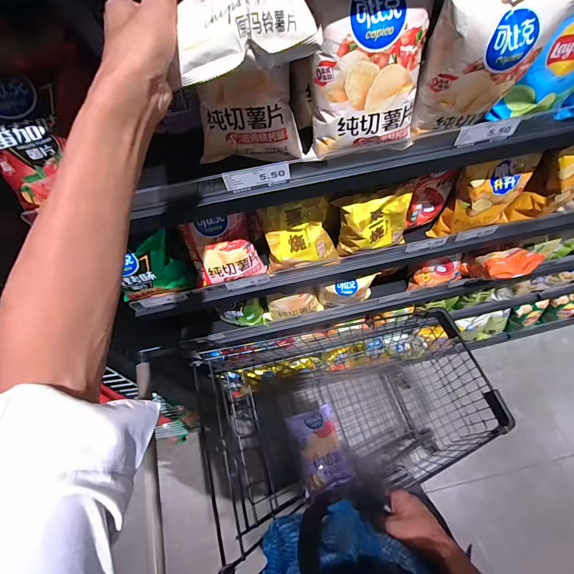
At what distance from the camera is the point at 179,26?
258mm

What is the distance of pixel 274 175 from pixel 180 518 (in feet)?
4.665

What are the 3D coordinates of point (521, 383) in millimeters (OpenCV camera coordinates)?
(1032, 420, 1396)

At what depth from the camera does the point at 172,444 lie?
146.8cm

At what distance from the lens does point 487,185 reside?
55.1 cm

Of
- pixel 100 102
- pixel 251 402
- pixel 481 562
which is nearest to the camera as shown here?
pixel 100 102

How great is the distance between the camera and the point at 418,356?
116.4 cm

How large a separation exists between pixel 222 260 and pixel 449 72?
0.462 m

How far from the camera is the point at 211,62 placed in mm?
275

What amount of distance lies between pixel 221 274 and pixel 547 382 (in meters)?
1.540

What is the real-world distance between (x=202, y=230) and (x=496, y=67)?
48.2 centimetres

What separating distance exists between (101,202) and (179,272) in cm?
43.4

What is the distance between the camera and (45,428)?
20.9cm

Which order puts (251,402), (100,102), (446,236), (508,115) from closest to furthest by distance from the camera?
(100,102) < (508,115) < (446,236) < (251,402)

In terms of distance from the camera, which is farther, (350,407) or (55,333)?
(350,407)

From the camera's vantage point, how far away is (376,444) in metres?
1.208

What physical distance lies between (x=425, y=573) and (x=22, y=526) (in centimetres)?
50.3

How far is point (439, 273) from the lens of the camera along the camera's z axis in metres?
0.843

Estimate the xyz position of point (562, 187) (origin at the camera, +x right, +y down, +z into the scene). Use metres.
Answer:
(0.511, -0.186, 0.562)

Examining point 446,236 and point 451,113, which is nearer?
point 451,113

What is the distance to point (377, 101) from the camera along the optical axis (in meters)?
0.365

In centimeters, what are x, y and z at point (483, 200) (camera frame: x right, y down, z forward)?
(36.7, -16.2, 57.6)

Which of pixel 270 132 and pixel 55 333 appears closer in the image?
pixel 55 333
